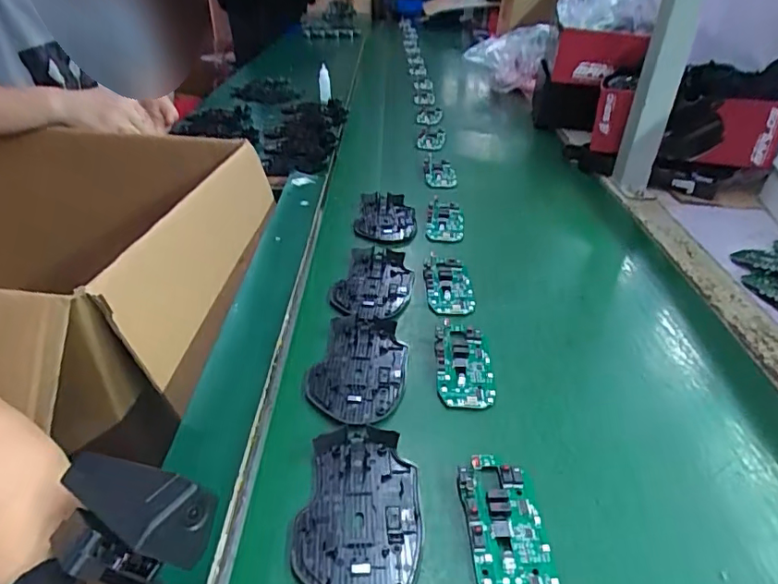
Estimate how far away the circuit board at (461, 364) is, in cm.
44.1
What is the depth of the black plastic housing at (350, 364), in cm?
43.2
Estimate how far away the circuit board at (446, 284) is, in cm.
53.1
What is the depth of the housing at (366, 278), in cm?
53.0
